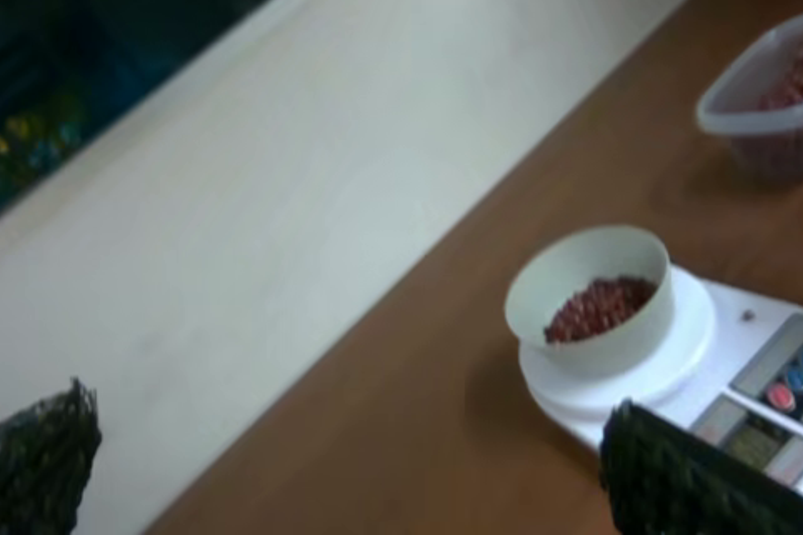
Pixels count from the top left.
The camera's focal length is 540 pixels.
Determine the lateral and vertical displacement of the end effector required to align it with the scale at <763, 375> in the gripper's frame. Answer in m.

Right: 0.241 m, down: 0.143 m

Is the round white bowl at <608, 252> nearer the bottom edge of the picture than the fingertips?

Nope

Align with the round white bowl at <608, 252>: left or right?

Right

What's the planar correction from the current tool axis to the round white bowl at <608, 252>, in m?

Right: 0.191 m, down: 0.121 m

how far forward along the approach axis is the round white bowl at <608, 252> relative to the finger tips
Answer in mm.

295 mm

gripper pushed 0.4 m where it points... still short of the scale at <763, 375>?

Nope

